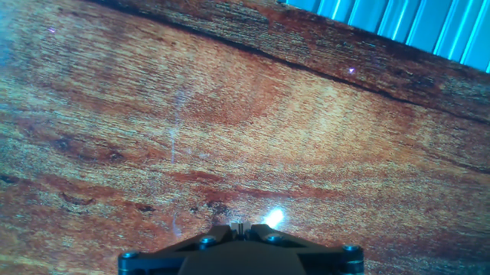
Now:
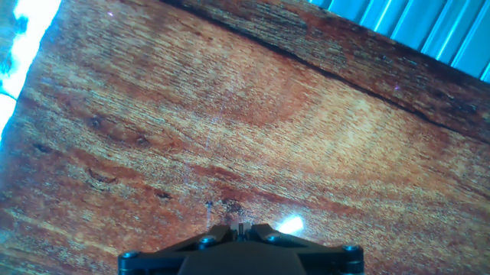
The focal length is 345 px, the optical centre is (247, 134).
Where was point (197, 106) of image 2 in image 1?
[169, 113]
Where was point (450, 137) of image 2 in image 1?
[414, 111]
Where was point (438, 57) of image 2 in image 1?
[394, 37]
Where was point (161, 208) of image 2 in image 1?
[145, 222]
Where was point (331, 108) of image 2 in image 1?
[302, 98]
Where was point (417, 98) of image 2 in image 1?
[380, 79]
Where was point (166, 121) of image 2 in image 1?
[138, 132]
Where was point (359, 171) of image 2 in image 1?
[335, 155]
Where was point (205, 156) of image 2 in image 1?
[184, 162]
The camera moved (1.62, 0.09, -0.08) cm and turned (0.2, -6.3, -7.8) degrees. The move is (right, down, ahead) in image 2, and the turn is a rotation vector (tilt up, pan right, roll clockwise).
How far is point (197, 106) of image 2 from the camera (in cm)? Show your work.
Match in image 1: (169, 113)
Lens distortion: small
With the camera's turn undone = (169, 113) rotated by (-0.2, 6.3, 7.8) degrees = (211, 107)
Shift in x = 211 − 197 = 14 px
Pixels from centre = 211 − 247 = -36 px
Depth = (focal length × move right − pixels from centre × move ahead) ÷ shift = (345 × 1.62 − (-36) × (-0.08)) ÷ 14 = (558.9 − 2.88) ÷ 14 = 556.02 ÷ 14 = 39.7 cm
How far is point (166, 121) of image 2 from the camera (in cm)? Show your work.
Match in image 1: (138, 132)
Lens distortion: small
With the camera's turn undone = (138, 132) rotated by (-0.2, 6.3, 7.8) degrees = (180, 121)
Shift in x = 180 − 166 = 14 px
Pixels from centre = 180 − 247 = -67 px
Depth = (focal length × move right − pixels from centre × move ahead) ÷ shift = (345 × 1.62 − (-67) × (-0.08)) ÷ 14 = (558.9 − 5.36) ÷ 14 = 553.54 ÷ 14 = 39.5 cm
